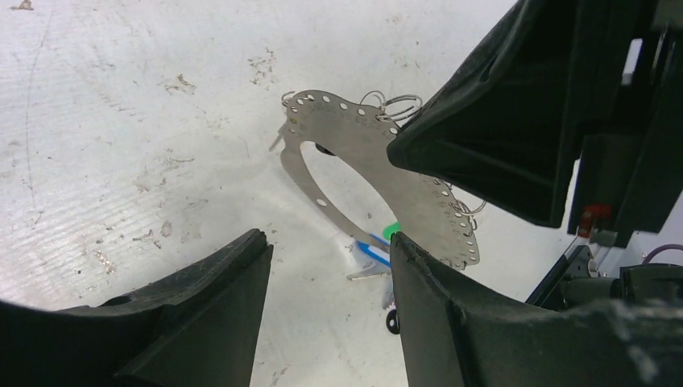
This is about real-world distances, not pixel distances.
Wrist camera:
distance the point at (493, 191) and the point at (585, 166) Looks like 1.8 in.
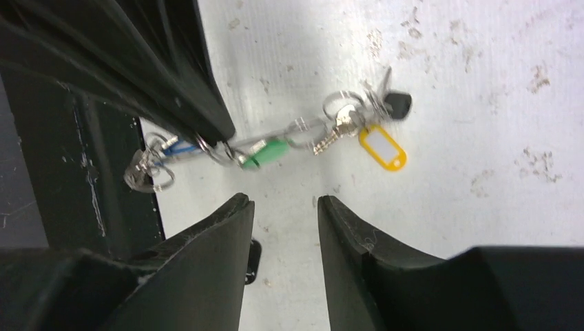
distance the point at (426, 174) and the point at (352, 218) Looks like 7.2 in.
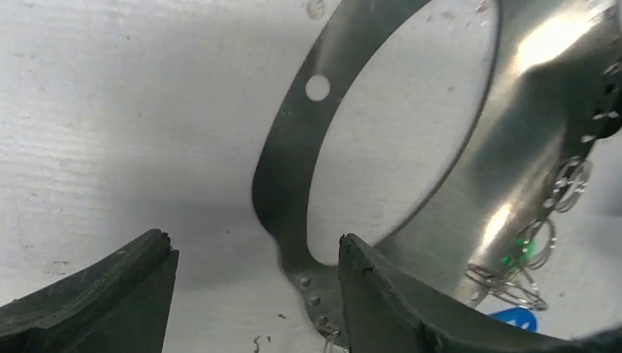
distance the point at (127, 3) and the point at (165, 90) Looks like 1.1 in.
